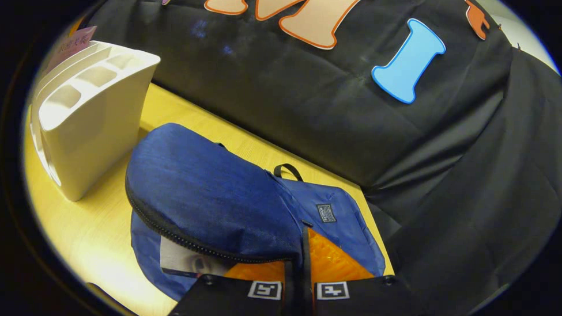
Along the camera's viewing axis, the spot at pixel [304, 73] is 0.420 m out.
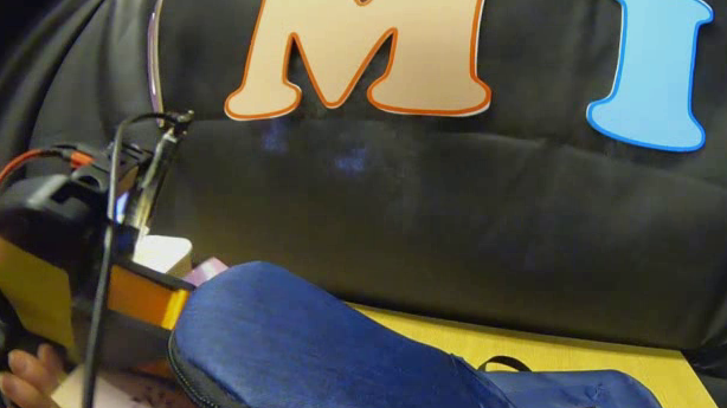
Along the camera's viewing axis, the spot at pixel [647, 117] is 0.371 m out.
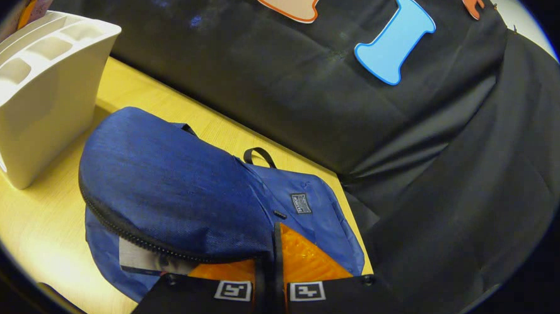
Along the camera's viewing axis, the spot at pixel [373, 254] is 0.729 m out.
